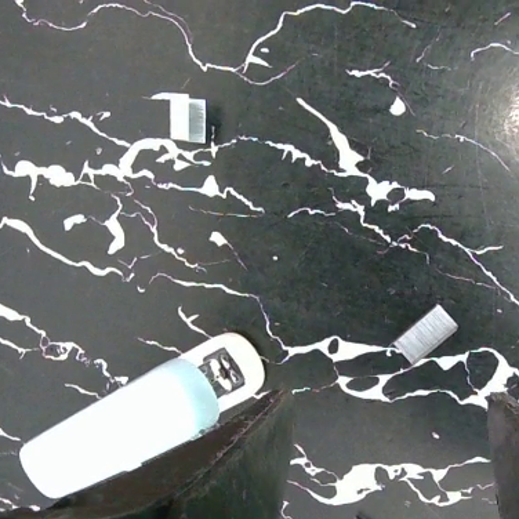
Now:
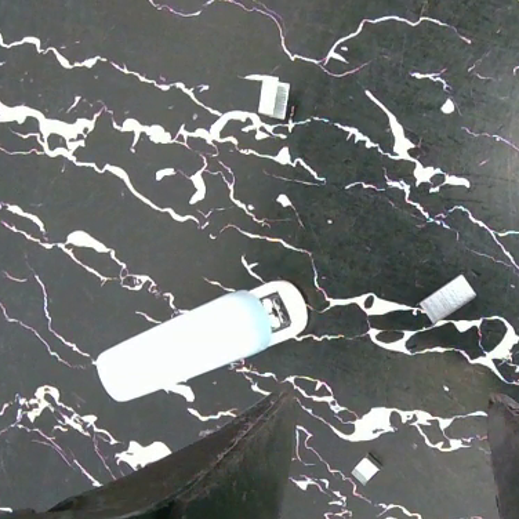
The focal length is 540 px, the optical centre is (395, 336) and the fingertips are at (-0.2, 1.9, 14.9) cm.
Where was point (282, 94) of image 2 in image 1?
[197, 113]
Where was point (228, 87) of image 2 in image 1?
[132, 111]
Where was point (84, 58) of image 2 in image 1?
out of view
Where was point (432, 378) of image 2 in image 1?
[418, 426]
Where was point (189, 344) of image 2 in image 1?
[129, 423]
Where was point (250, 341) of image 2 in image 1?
[191, 418]
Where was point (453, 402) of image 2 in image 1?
[446, 450]
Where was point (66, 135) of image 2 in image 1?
out of view
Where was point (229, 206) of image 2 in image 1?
[155, 252]
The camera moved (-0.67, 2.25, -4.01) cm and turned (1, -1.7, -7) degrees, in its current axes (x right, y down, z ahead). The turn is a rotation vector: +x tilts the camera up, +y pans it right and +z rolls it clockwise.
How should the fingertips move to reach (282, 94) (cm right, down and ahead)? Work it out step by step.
In image 1: (197, 113)
Lens distortion: small
Corrected for the turn = (197, 113) rotated by (-1, 1.7, 7) degrees = (244, 105)
Shift in x = 244 − 282 = -38 px
Pixels from centre = 244 − 395 = -151 px
Depth = (focal length × move right − pixels from centre × move ahead) / shift = (540 × (-0.67) − (-151) × (-4.01)) / (-38) = (-361.8 − 605.51) / (-38) = -967.31 / (-38) = 25.5 cm
Right of the camera = (x − centre x) × depth / focal length = (282 − 395) × 25.5 / 540 = -5.3 cm
Down from the camera = (y − centre y) × depth / focal length = (94 − 336) × 25.5 / 540 = -11.4 cm
Offset = (right, down, depth) − fingertips = (-5.3, -11.4, 25.5) − (-0.2, 1.9, 14.9) = (-5.1, -13.3, 10.6) cm
Between the fingers? no
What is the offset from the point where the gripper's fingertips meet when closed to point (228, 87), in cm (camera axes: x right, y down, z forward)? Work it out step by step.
In image 1: (132, 111)
Lens distortion: small
Corrected for the turn = (132, 111) rotated by (-1, 1.7, 7) degrees = (181, 96)
Shift in x = 181 − 228 = -47 px
Pixels from centre = 181 − 395 = -214 px
Depth = (focal length × move right − pixels from centre × move ahead) / shift = (540 × (-0.67) − (-214) × (-4.01)) / (-47) = (-361.8 − 858.14) / (-47) = -1219.94 / (-47) = 26.0 cm
Right of the camera = (x − centre x) × depth / focal length = (228 − 395) × 26.0 / 540 = -8.0 cm
Down from the camera = (y − centre y) × depth / focal length = (87 − 336) × 26.0 / 540 = -12.0 cm
Offset = (right, down, depth) − fingertips = (-8.0, -12.0, 26.0) − (-0.2, 1.9, 14.9) = (-7.8, -13.9, 11.1) cm
Between the fingers? no
